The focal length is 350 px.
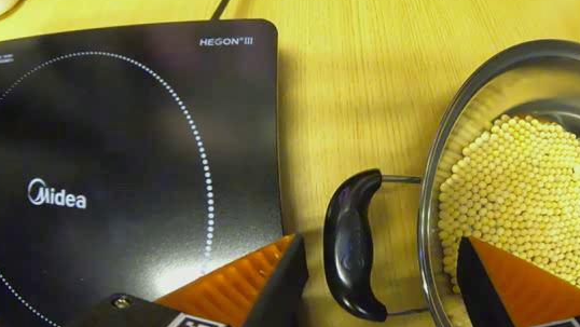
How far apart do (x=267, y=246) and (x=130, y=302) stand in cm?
6.9

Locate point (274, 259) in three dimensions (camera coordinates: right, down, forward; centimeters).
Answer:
(-0.8, 4.5, 13.8)

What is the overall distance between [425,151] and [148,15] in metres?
0.264

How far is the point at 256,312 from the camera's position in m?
0.102

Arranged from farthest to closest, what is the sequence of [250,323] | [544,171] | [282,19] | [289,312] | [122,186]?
[282,19] > [544,171] > [122,186] > [289,312] > [250,323]

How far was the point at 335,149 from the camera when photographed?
229 millimetres

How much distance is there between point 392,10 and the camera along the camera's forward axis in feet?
0.866

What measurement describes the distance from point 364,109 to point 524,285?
6.84 inches

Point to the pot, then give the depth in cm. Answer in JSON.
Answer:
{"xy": [557, 182], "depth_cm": 19.5}

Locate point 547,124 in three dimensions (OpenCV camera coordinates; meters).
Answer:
(0.191, -0.026, 0.205)

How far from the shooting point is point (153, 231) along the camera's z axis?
0.168 metres

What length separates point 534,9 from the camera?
26.7 centimetres

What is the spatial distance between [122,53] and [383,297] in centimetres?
23.6

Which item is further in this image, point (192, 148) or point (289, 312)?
point (192, 148)

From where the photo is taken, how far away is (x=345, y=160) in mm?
226

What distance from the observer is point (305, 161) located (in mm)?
227

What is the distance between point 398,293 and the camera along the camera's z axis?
0.201m

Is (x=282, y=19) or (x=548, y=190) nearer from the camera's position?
(x=548, y=190)
